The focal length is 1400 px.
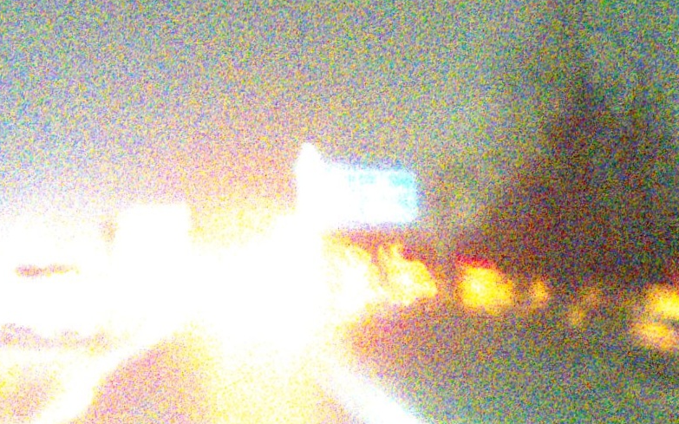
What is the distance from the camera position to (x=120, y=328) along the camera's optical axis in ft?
87.1

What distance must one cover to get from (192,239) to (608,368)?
35578 millimetres

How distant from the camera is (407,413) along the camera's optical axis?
49.9 feet

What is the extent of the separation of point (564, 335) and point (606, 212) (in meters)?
13.9

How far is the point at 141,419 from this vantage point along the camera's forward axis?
14510 mm

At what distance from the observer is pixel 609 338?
87.6ft

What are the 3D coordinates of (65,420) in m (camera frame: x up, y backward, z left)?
(-2.00, -13.98, 2.77)

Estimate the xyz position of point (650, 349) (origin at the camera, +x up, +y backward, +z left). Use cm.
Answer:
(-234, -2509, -551)

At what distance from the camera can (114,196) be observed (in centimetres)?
5774

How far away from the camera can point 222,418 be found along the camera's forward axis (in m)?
14.5

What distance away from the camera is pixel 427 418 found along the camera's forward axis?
14779 millimetres

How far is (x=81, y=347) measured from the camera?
26402 millimetres

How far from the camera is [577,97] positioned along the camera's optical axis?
46170mm

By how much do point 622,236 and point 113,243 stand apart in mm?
22270

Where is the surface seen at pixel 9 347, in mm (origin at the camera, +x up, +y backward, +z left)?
(-2445, -26282, 6259)

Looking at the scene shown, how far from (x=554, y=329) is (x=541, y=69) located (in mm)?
15676
